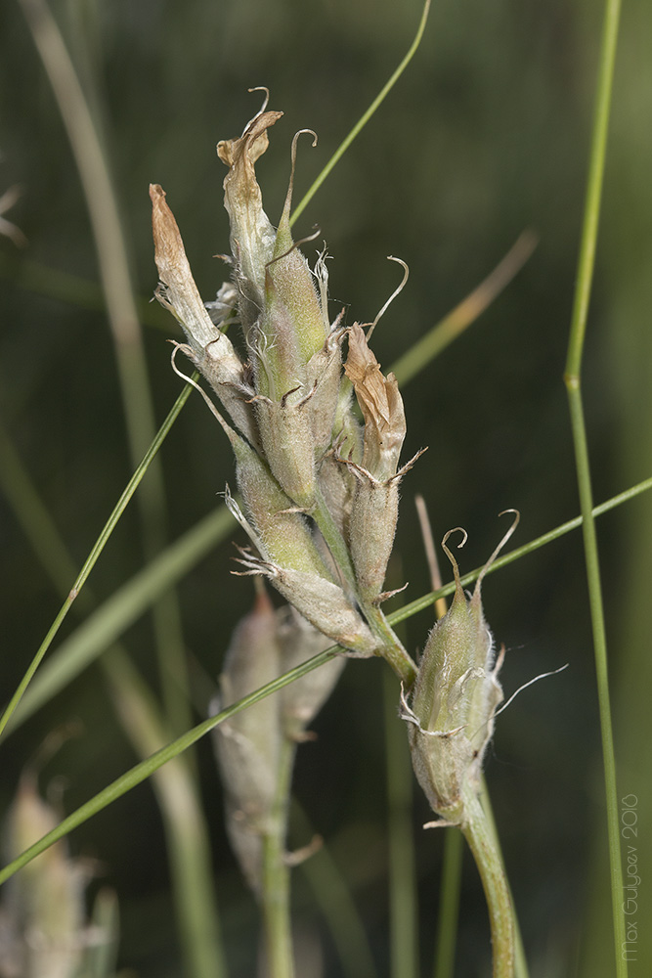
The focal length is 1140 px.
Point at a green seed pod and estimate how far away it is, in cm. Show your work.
Position in the image: (455, 698)
Edges: (440, 816), (507, 511)
Size in the image = √((507 - 440)² + (816 - 511)²) = 312 px
Real size ≈ 2.0 cm
Distance from the camera = focal length · real size / size in the image = 1140 · 2.0 / 312 = 7.3 cm
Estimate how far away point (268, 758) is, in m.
0.10
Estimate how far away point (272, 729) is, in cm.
10.2
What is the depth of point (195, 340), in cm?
7.4
